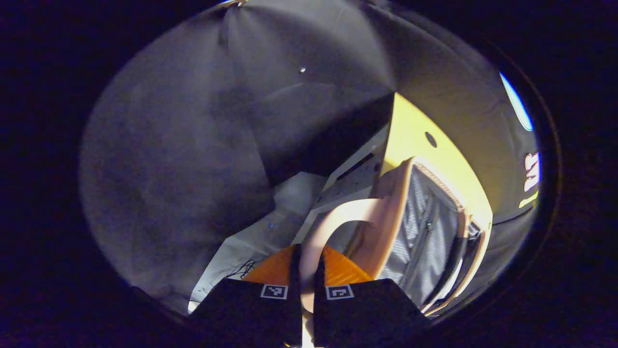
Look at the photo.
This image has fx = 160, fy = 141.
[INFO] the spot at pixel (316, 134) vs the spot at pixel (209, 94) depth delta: 42.7 centimeters
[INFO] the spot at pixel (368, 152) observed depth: 68.8 centimeters
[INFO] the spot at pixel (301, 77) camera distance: 30.5 centimeters
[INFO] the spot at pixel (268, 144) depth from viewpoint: 47.3 centimeters
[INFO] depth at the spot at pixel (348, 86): 37.7 centimeters
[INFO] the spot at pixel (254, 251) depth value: 72.0 centimeters
